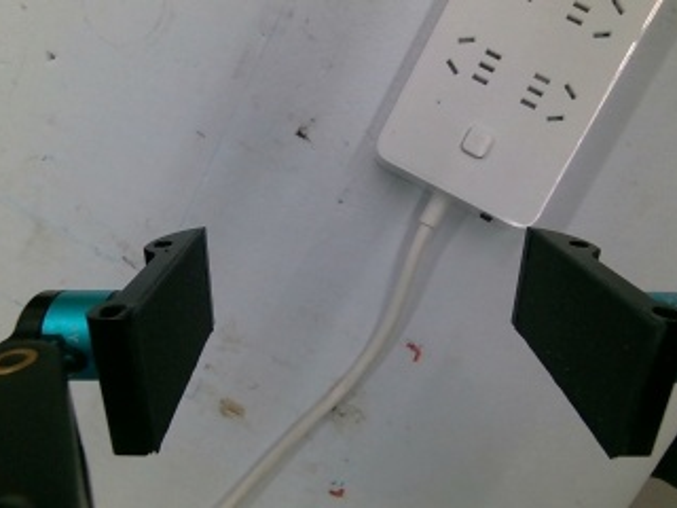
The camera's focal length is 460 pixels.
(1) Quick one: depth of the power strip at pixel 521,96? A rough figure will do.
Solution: 22 centimetres
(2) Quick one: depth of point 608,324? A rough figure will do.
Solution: 8 centimetres
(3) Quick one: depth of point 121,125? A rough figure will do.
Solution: 26 centimetres
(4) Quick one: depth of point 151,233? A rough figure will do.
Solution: 26 centimetres
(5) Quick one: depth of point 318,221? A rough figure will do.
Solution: 25 centimetres
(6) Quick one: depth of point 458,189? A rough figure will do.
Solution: 22 centimetres
